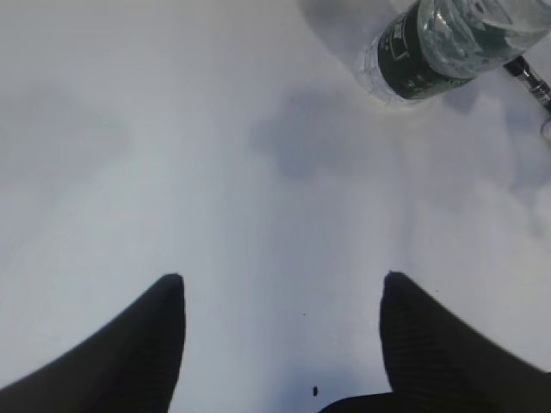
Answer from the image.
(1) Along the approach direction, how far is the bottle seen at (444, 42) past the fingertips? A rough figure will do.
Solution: Approx. 14 centimeters.
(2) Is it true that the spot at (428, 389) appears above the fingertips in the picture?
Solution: No.
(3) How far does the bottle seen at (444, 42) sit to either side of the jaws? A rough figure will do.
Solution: 9 centimeters right.
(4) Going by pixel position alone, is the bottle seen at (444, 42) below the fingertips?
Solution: No.
